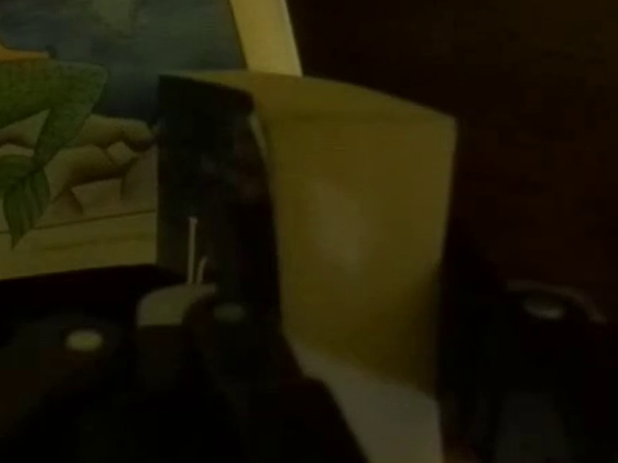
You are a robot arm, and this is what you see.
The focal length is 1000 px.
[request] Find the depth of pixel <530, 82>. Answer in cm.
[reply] 25.5 centimeters
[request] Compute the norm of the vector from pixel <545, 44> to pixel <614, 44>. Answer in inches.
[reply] 0.6 inches
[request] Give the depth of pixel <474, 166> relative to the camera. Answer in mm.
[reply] 270 millimeters
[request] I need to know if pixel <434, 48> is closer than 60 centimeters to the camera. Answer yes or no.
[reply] yes
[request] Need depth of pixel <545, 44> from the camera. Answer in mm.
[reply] 249 millimeters
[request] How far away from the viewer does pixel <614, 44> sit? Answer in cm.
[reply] 24.9 centimeters
